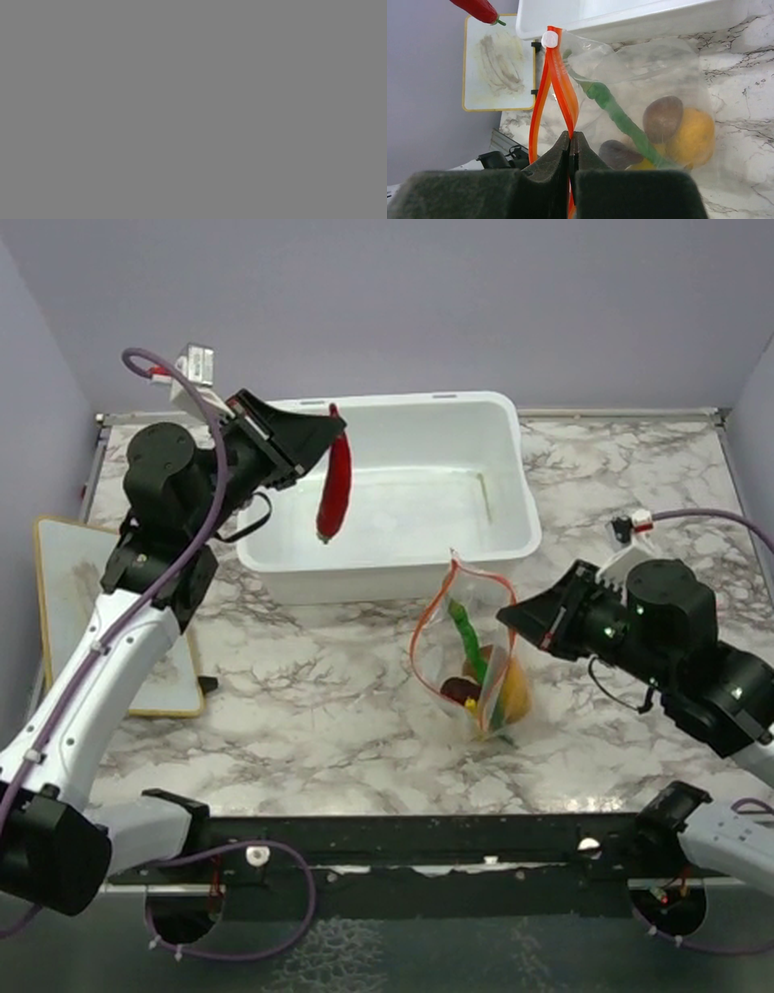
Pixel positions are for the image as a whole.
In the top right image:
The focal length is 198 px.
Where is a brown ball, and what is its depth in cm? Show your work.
Position in the image: (661, 118)
Edges: (662, 97), (662, 143)
Size in the image = 143 - 97 = 46 px
Real size ≈ 7.9 cm
Distance from the camera = focal length × real size / size in the image = 198 × 7.9 / 46 = 34.0 cm
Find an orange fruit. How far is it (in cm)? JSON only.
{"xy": [695, 137], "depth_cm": 28.7}
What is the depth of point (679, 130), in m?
0.302
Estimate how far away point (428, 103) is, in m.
0.624
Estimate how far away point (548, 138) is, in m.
0.559
